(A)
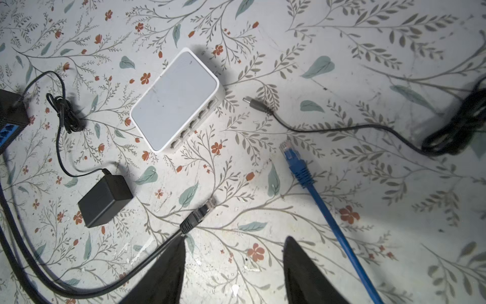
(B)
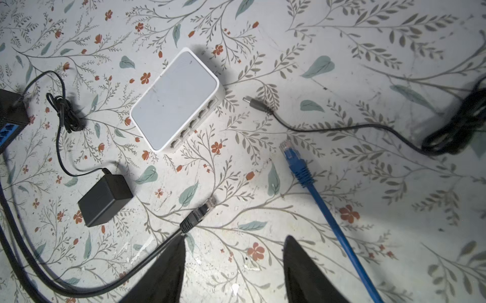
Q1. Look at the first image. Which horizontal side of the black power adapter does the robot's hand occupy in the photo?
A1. Right.

